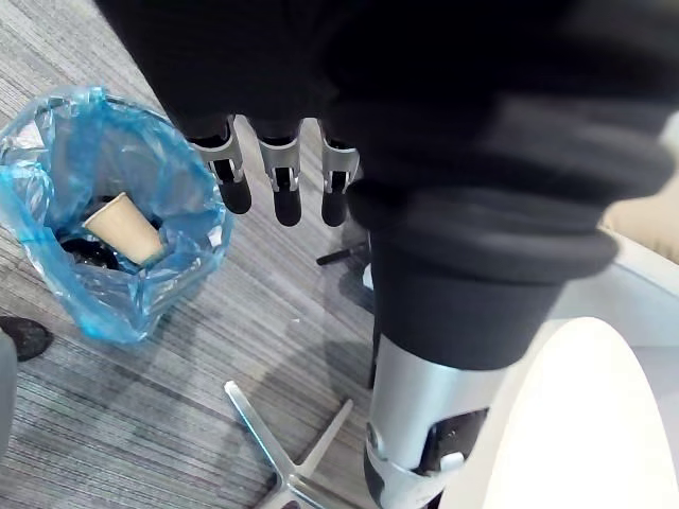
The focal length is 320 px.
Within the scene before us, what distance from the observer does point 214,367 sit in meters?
0.708

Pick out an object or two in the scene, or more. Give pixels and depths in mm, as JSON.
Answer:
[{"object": "bin", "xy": [118, 318], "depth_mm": 438}]

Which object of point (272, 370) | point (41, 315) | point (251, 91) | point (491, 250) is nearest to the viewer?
point (491, 250)

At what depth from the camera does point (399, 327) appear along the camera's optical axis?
0.068m

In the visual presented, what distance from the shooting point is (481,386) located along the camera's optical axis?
2.75 inches

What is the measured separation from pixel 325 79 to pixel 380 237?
0.105 ft

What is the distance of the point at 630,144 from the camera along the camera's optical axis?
0.050 meters

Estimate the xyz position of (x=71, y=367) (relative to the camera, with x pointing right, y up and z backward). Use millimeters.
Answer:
(-493, -183, -572)

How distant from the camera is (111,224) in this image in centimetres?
44.8

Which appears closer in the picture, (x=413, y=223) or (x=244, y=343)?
(x=413, y=223)

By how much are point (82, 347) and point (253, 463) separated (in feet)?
1.408

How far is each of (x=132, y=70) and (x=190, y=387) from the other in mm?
657

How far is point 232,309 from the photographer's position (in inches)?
29.15

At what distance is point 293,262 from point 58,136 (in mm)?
506

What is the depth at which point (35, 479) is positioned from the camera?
0.528 meters

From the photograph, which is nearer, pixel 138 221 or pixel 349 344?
pixel 138 221

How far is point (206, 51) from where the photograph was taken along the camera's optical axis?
6.6 cm

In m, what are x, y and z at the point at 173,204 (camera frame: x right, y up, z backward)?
(-0.269, 0.093, -0.494)
